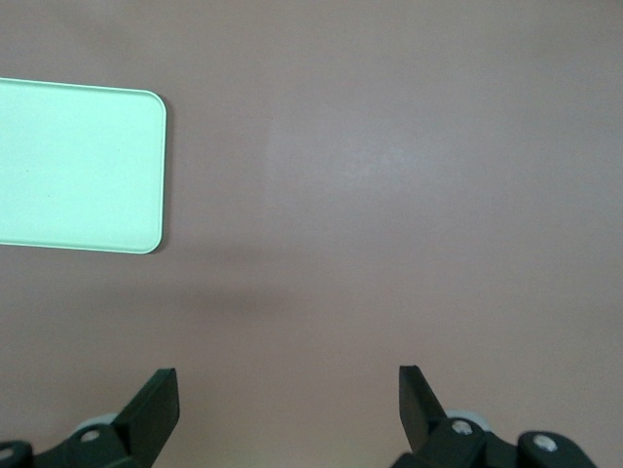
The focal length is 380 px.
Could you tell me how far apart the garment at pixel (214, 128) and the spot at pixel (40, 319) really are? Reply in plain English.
I don't see the garment anywhere in the frame.
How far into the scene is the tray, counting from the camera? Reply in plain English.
Estimated at 615 millimetres.
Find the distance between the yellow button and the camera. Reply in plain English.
There isn't a yellow button in this view.
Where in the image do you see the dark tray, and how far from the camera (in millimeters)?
I don't see any dark tray in this image.
